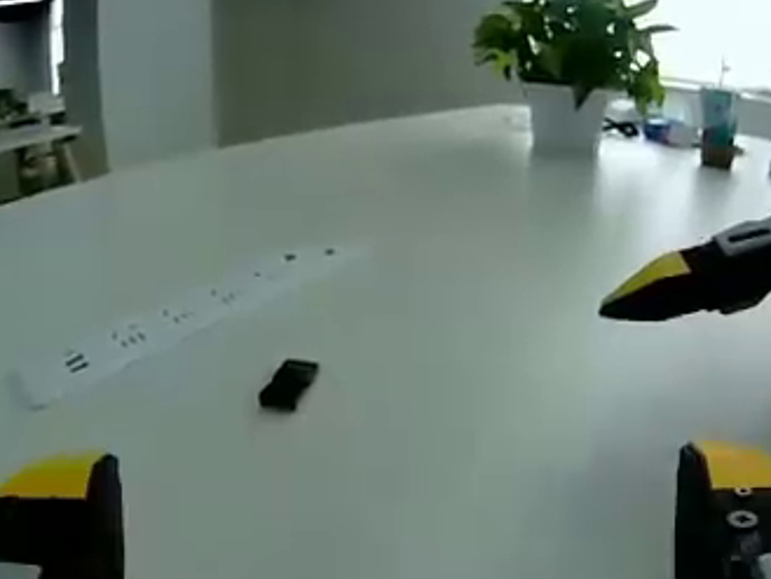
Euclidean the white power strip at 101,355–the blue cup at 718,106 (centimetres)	99.8
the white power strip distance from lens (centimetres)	27.0
